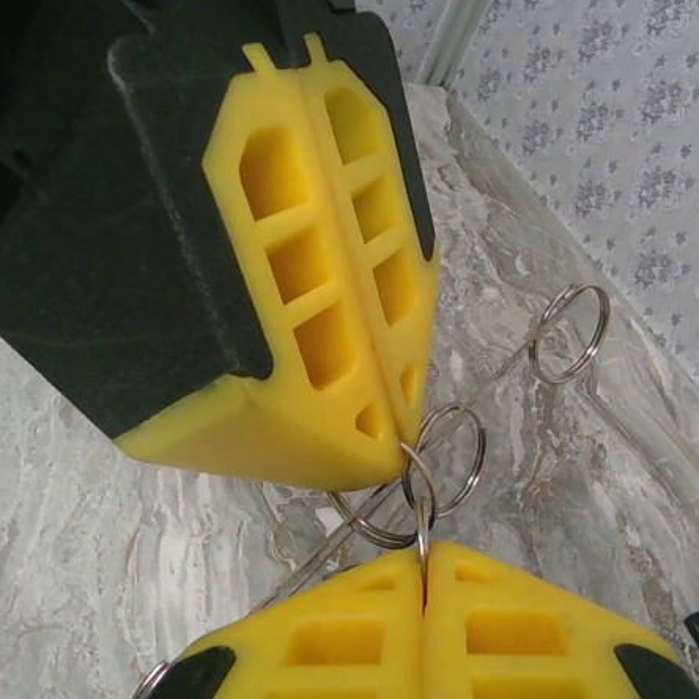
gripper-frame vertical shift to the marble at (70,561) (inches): down by 6
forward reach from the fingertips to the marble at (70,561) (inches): 6
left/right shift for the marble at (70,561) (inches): left by 7
